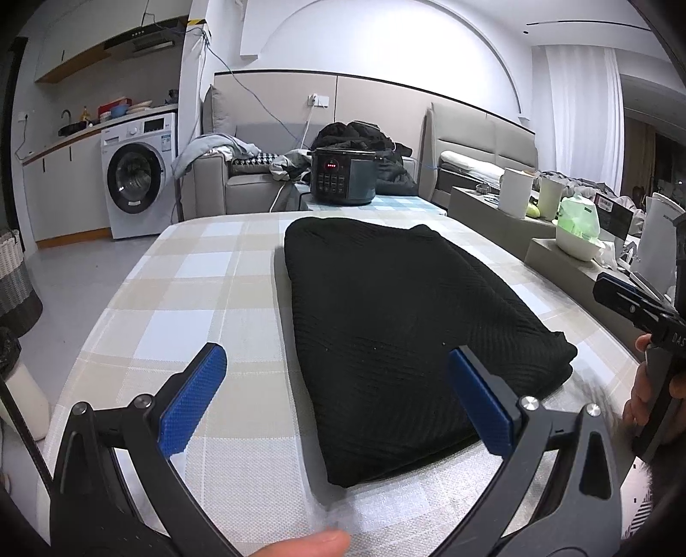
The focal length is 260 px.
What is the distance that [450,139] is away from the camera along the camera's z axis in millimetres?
2562

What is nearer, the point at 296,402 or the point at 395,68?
the point at 296,402

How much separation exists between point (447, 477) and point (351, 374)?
114mm

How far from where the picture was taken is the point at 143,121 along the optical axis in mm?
1251

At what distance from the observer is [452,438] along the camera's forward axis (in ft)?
0.46

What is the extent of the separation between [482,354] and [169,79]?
243.6 cm

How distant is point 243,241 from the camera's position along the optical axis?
1.462 feet

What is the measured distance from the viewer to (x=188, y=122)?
1.41 meters

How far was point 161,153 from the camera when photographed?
1406 mm

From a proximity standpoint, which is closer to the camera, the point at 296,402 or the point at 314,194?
the point at 296,402

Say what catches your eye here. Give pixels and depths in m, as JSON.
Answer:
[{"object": "dark electric cooker", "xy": [343, 176], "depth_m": 0.994}, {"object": "black knitted garment", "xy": [399, 330], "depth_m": 0.243}, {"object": "checked tablecloth", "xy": [180, 274], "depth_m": 0.333}]

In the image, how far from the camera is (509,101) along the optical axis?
257.6 centimetres

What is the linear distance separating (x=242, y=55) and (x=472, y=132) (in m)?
2.67

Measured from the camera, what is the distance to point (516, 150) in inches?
107.39

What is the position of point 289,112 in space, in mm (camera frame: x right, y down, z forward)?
(-412, -1468, 2111)

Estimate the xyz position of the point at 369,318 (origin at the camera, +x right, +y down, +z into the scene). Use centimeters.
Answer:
(3.6, 4.7, 25.8)

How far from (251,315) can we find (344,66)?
2.71 metres

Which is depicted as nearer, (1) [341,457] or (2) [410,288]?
(1) [341,457]
